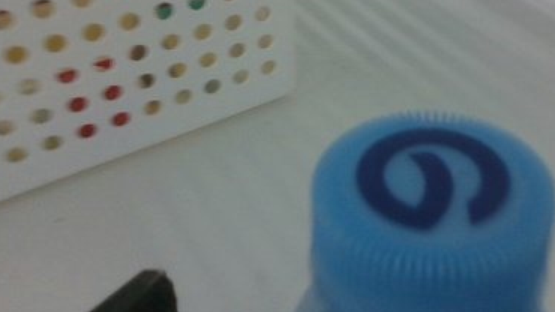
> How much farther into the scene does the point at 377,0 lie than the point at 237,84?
3.9 inches.
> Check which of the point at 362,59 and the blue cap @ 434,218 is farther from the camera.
The point at 362,59.
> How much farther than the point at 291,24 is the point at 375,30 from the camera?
3.0 inches.
